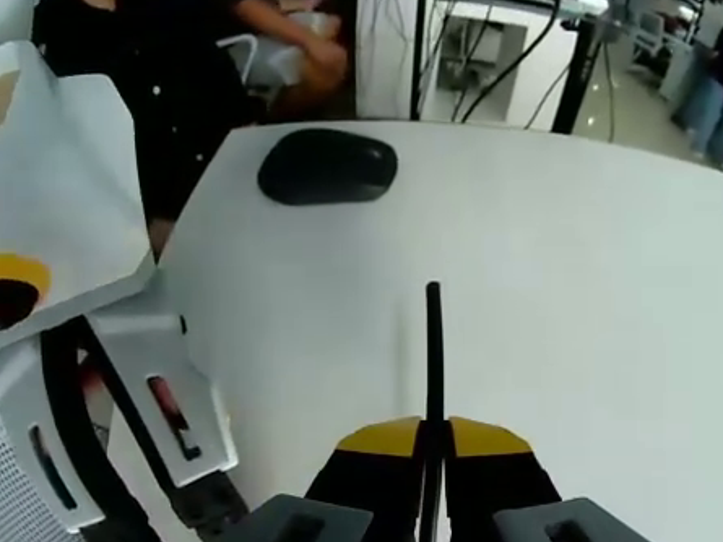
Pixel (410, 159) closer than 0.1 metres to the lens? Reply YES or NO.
NO.
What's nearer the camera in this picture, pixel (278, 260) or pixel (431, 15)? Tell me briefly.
Pixel (278, 260) is closer.
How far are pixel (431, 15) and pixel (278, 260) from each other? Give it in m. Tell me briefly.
It's about 1.399 metres.
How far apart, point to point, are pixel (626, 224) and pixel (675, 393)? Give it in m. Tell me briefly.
It comes to 0.142 metres.
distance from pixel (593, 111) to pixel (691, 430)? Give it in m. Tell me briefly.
Estimated: 2.696 metres.
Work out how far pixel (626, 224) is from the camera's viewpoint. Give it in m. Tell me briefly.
It's roughly 0.210 metres from the lens.
